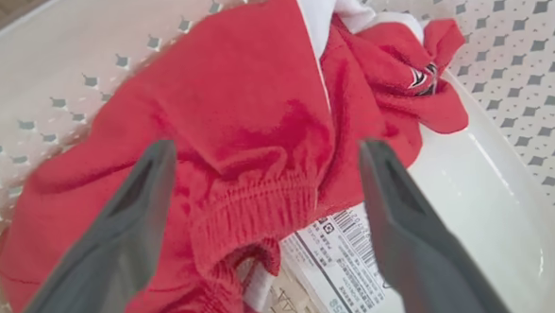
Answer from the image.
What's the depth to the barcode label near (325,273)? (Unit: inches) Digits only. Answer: 10.2
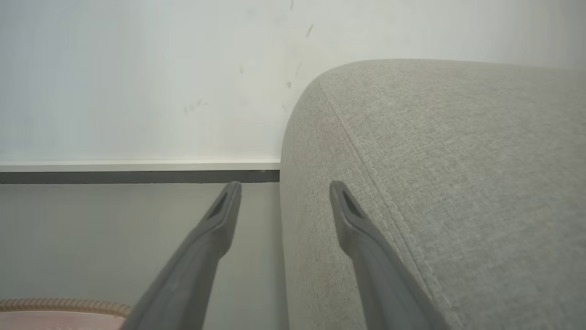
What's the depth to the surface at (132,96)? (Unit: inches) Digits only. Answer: 16.3
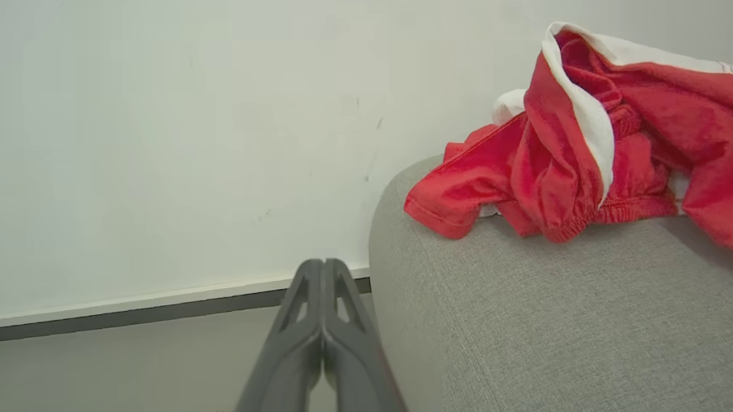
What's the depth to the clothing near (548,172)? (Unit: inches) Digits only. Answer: 11.4
